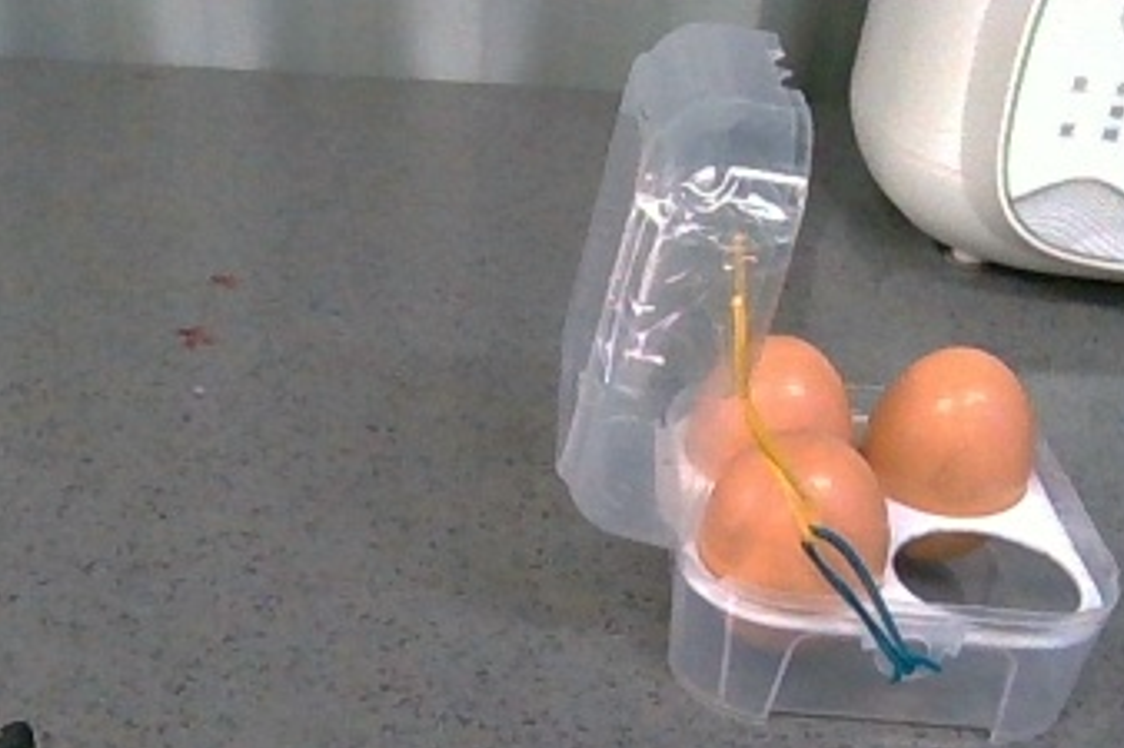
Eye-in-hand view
- How far should the jaws open to grab the top egg @ (949, 440)? Roughly is fine. Tell me briefly.
- It measures about 4 centimetres.
- From the box @ (713, 134), how far is the top egg @ (949, 440)? Roughly is fine. Tell me briefly.
- They're about 11 centimetres apart.
